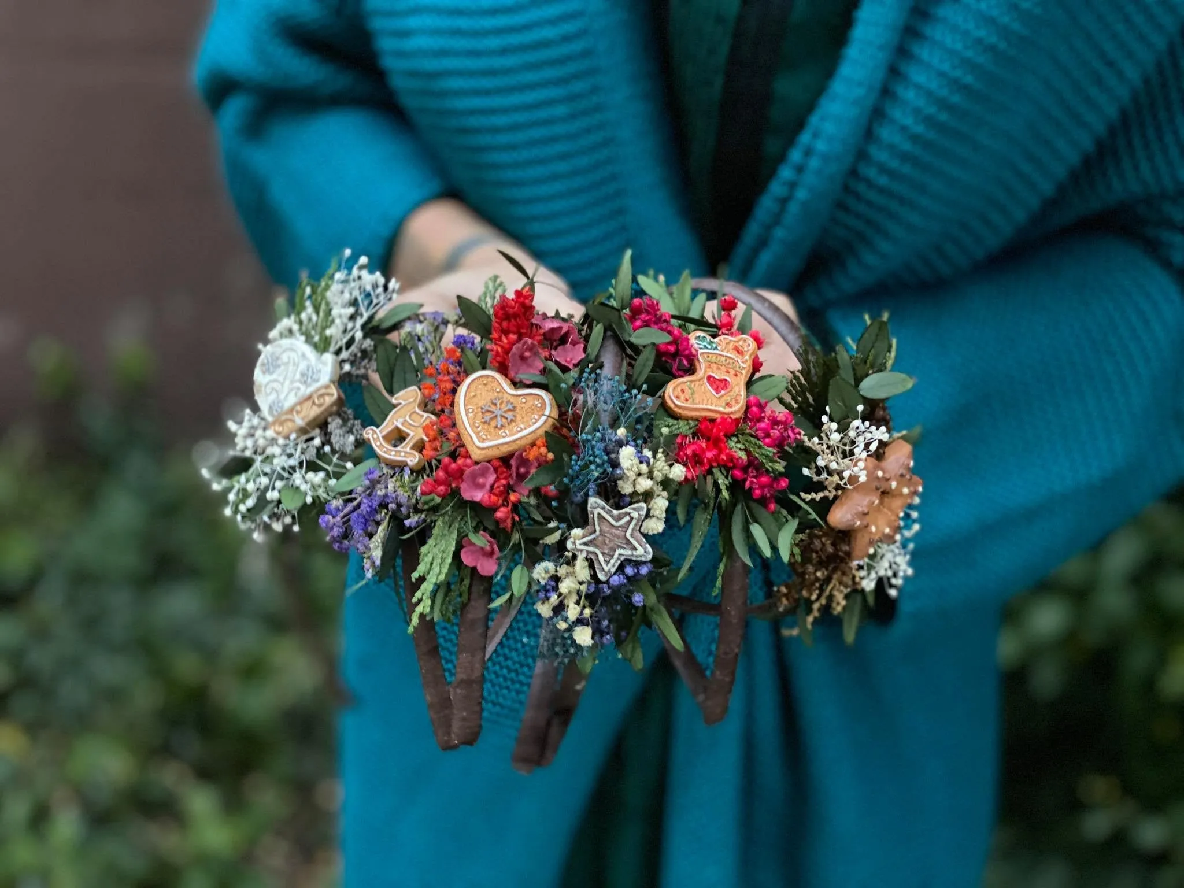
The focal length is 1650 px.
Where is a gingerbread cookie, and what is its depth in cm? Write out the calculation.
Position in the image: (877, 500)
Edge pixels: (851, 559), (910, 444)
Apparent size = sqrt((910 - 851)^2 + (559 - 444)^2) = 129 px
Real size: about 5.4 cm
Depth = focal length * real size / apparent size = 1650 * 5.4 / 129 = 69.1 cm
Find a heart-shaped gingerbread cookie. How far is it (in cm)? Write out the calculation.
Position in the image: (501, 414)
Edge pixels: (456, 414), (558, 414)
Apparent size = 558 - 456 = 102 px
Real size: about 3.9 cm
Depth = focal length * real size / apparent size = 1650 * 3.9 / 102 = 63.1 cm
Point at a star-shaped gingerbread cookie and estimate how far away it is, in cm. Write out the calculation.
Position in the image: (613, 536)
Edge pixels: (605, 581), (620, 509)
Apparent size = sqrt((620 - 605)^2 + (581 - 509)^2) = 74 px
Real size: about 2.8 cm
Depth = focal length * real size / apparent size = 1650 * 2.8 / 74 = 62.4 cm
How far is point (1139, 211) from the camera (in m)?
0.826
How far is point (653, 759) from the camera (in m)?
0.911
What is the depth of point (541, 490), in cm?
64.5
